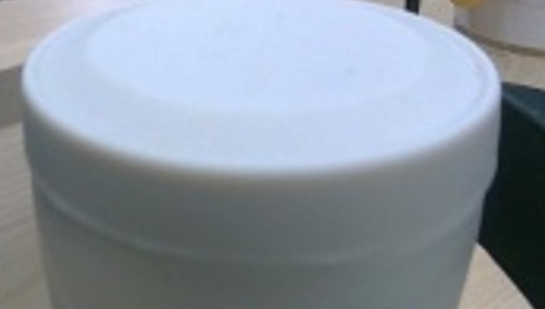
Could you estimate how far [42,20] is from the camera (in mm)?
430

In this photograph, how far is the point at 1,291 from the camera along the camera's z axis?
20.5 cm

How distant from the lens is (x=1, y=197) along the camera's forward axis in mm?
251

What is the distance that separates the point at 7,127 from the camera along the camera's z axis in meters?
0.299
